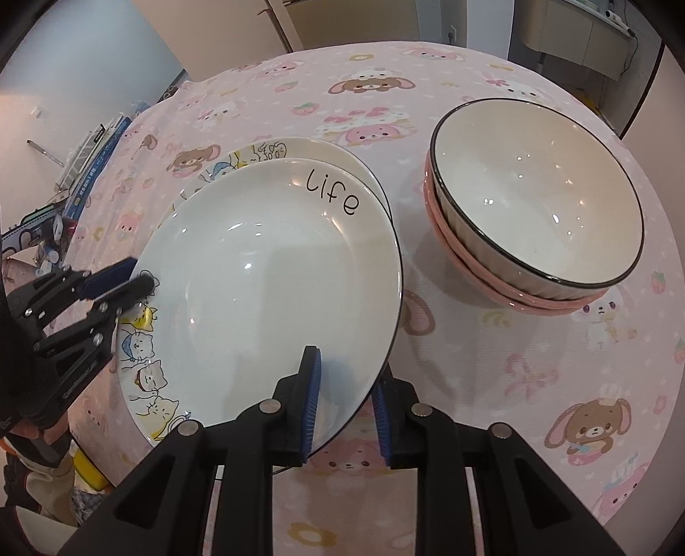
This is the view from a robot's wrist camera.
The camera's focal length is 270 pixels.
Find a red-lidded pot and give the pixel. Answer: I don't see any red-lidded pot in this image.
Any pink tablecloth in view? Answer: Yes.
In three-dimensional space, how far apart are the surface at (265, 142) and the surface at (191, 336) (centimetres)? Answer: It's about 16.0 cm.
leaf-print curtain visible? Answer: No.
